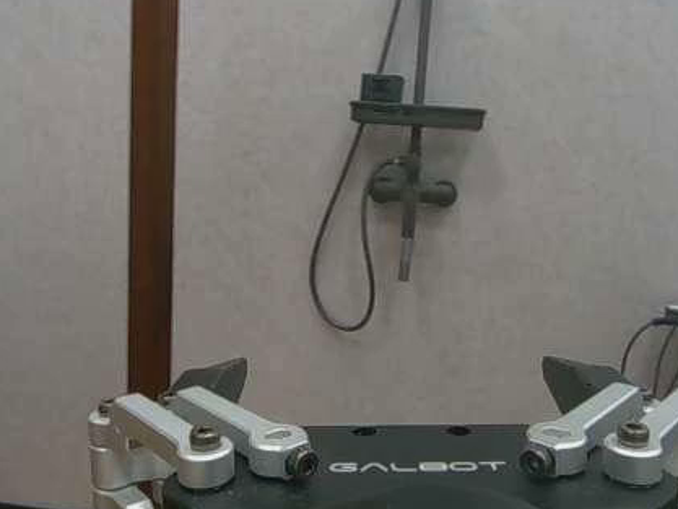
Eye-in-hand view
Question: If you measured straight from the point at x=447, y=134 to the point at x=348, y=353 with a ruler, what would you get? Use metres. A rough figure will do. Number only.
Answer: 0.5

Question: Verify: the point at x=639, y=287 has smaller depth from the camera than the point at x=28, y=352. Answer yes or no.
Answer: Yes.

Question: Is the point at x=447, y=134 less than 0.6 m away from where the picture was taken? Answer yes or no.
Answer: No.

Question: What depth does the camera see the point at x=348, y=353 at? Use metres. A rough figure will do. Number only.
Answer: 1.5

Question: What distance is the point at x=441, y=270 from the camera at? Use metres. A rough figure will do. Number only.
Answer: 1.4

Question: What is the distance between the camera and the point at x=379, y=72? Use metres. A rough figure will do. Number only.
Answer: 1.4

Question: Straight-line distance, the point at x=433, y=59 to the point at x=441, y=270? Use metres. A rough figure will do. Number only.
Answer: 0.5

